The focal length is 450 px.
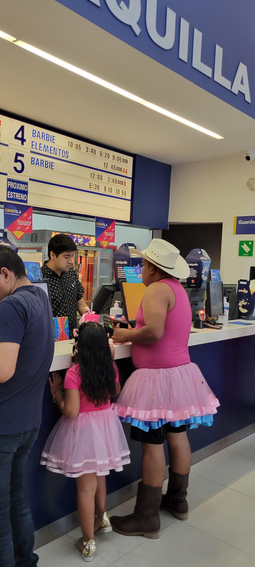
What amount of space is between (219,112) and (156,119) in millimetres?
635

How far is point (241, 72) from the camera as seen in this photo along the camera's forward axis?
409 cm

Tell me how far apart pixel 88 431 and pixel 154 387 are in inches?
18.4

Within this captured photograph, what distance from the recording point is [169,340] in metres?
2.50

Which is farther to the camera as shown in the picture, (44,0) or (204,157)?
(204,157)

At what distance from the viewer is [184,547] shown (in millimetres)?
2405

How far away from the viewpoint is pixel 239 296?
436 cm

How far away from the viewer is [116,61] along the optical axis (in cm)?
320

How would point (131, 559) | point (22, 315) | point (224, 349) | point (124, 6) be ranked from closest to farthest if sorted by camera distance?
1. point (22, 315)
2. point (131, 559)
3. point (124, 6)
4. point (224, 349)

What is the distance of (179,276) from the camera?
2.54 meters

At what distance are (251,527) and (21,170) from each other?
147 inches

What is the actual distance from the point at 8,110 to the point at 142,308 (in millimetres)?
3013

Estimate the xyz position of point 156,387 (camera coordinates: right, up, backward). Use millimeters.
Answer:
(157, -572, -2461)

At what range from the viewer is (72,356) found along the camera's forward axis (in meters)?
2.26

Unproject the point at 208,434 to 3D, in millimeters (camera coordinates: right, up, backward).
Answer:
(657, -1222, -3623)

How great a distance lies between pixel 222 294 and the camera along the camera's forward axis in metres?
3.96

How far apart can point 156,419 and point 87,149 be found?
12.0ft

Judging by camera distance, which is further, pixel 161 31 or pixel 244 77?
pixel 244 77

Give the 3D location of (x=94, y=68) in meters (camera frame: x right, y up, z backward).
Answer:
(-0.24, 1.58, -3.33)

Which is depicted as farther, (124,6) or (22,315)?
(124,6)

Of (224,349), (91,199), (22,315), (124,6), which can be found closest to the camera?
(22,315)

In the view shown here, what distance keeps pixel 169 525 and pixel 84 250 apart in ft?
11.8

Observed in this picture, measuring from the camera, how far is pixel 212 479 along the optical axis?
3.25 meters
